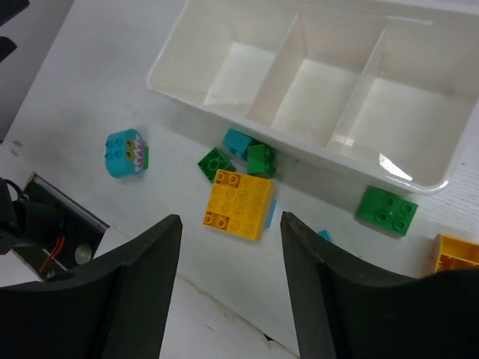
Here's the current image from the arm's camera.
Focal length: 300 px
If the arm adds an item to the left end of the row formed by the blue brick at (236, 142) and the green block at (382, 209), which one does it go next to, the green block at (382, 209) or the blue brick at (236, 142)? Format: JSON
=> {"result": "the blue brick"}
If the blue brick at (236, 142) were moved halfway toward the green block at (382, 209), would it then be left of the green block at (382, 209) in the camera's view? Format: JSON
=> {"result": "yes"}
